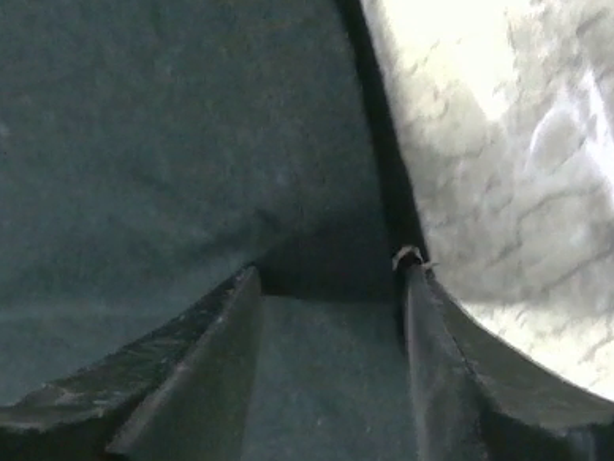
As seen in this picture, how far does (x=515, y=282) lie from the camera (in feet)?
0.46

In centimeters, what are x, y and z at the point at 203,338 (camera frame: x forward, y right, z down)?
(10.2, -1.6, 1.7)

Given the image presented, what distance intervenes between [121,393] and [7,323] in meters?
0.16

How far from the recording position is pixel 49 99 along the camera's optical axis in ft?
0.51

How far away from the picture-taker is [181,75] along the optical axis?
0.14 meters

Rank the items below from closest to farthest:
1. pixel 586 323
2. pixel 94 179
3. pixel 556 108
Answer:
pixel 556 108 < pixel 586 323 < pixel 94 179

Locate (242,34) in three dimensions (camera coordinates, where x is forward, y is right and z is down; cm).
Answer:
(12.9, -1.3, -4.1)

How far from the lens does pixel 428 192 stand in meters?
0.14

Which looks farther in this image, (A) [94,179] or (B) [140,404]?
(A) [94,179]

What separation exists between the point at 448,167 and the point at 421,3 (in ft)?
0.11

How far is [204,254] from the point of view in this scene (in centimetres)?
16.0

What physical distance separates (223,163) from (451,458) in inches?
3.55

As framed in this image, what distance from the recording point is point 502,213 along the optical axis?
13.2 cm

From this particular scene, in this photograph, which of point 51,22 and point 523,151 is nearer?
point 523,151

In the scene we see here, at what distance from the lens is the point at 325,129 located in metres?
0.13

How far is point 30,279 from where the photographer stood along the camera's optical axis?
0.19 metres

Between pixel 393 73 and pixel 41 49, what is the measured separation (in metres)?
0.08

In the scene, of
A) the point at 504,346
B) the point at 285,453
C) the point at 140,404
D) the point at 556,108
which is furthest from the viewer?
the point at 285,453

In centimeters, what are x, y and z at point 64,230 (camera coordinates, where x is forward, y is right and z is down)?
(17.7, -6.7, 0.0)

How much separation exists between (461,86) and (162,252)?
88 millimetres

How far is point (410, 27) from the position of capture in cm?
12.0

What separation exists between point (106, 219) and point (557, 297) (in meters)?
0.12
